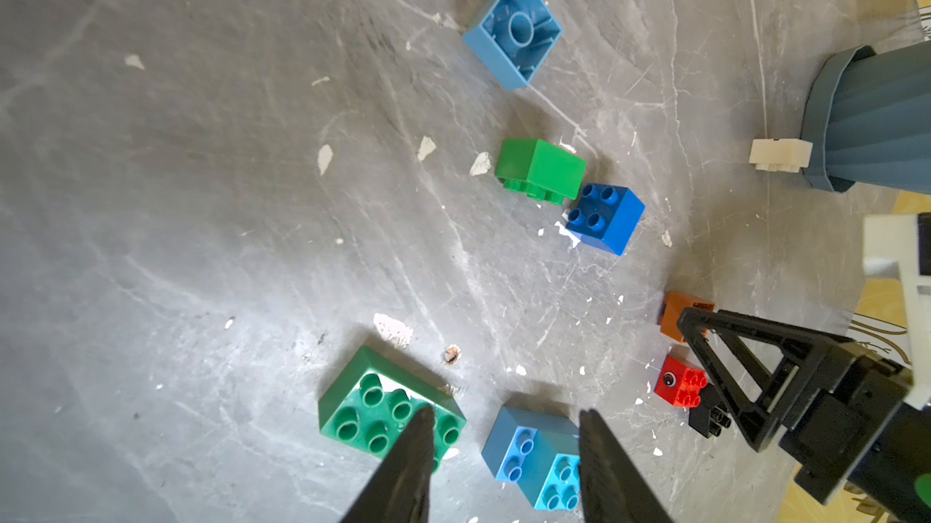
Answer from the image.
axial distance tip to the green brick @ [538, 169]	9.3 centimeters
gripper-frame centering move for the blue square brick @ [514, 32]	0.6 centimeters right; 9.3 centimeters up
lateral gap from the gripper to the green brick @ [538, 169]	1.7 centimeters right
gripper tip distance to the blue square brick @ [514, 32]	15.1 centimeters
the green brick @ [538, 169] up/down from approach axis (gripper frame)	4.0 centimeters up
